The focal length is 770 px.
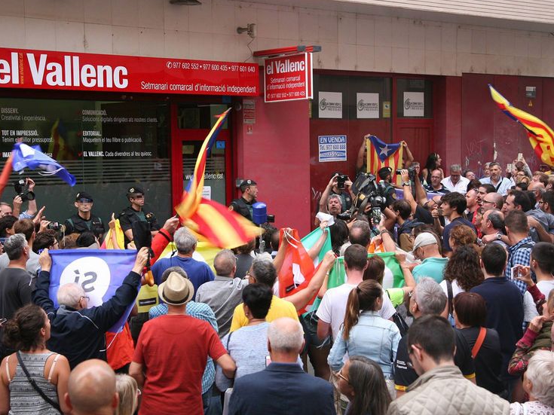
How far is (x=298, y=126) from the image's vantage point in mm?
14785

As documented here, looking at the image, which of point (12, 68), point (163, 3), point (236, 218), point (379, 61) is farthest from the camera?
point (379, 61)

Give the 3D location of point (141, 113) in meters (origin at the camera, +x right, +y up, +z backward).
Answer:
(-2.31, 1.61, -13.04)

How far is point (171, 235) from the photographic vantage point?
303 inches

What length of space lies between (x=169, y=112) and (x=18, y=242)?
6.99m

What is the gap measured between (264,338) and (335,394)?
885mm

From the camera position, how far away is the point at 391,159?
54.2 feet

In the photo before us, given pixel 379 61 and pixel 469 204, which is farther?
pixel 379 61

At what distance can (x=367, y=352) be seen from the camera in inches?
219

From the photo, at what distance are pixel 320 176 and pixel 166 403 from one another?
11.0 m

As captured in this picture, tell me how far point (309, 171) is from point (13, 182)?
587 cm

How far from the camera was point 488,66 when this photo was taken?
18.3 m

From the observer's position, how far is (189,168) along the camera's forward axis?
540 inches

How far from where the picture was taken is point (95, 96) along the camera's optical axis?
12.3 m

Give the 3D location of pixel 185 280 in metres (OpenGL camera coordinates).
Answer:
(-0.64, -0.51, -5.31)

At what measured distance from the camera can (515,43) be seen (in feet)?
61.9

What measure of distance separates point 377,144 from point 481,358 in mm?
11033

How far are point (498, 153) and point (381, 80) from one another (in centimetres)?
401

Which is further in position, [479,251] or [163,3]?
[163,3]

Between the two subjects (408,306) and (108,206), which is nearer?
(408,306)

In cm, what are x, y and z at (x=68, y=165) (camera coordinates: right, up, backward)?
(-334, 68, -1217)

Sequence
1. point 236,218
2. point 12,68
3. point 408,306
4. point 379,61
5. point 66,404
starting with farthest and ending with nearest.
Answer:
point 379,61 > point 12,68 > point 236,218 > point 408,306 > point 66,404

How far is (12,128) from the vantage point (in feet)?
37.9
